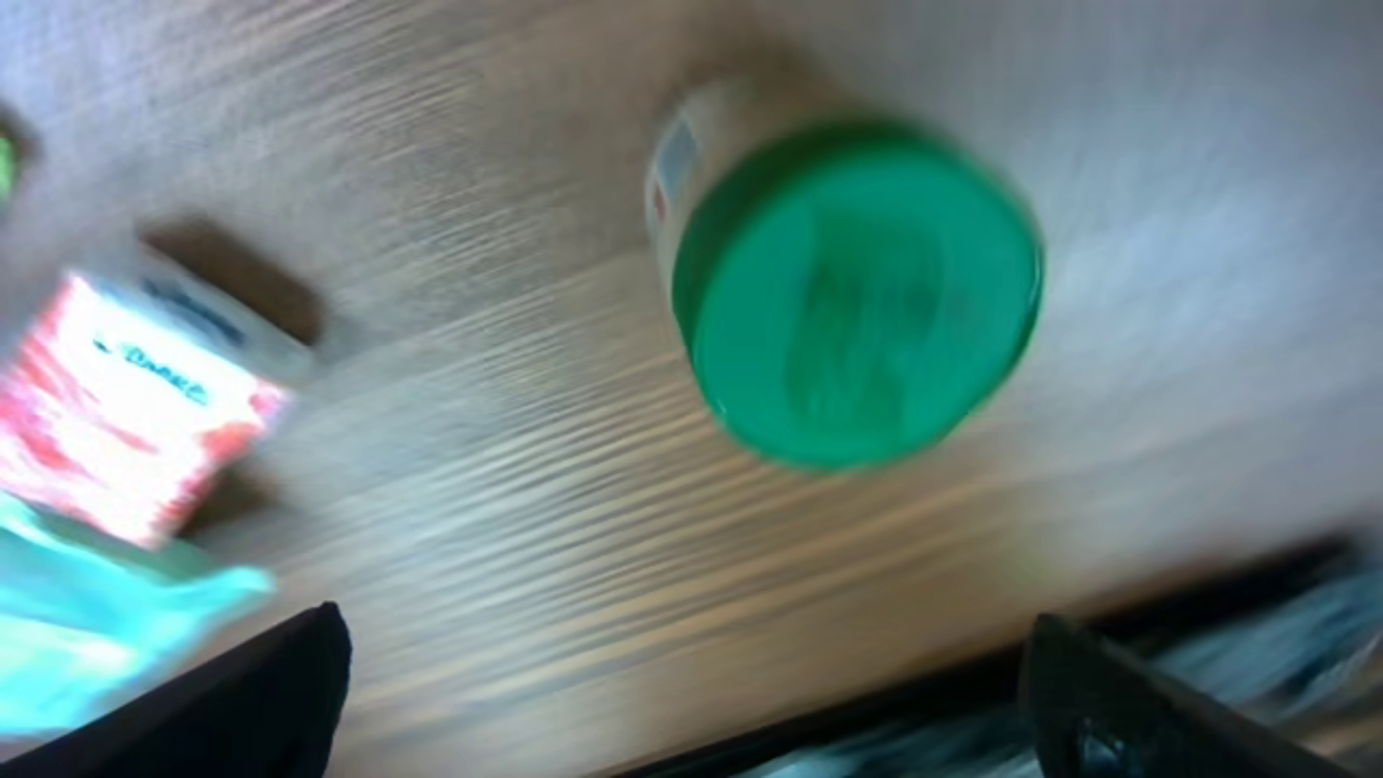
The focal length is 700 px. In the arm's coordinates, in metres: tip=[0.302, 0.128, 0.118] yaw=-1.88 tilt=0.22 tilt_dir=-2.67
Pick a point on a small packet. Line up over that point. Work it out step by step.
Small packet: at (156, 377)
Where the gripper would land: (616, 258)
Offset right in the image ~ -0.116 m
Offset up in the image ~ -0.011 m
Image right, in the arm's axes = (cos(yaw), sin(yaw)) = (cos(-1.88), sin(-1.88)) = (-0.304, -0.953)
Image up, in the arm's axes = (-sin(yaw), cos(yaw)) = (0.953, -0.304)
Move = offset right * image right + offset up * image up = -0.116 * (-0.304, -0.953) + (-0.011) * (0.953, -0.304) = (0.025, 0.114) m
New position = tip + move = (0.302, 0.128) + (0.025, 0.114) = (0.327, 0.242) m
Distance to move = sqrt(0.025**2 + 0.114**2) = 0.117 m
Lined up before the move (within 0.02 m)? 0.117 >= 0.02, so no
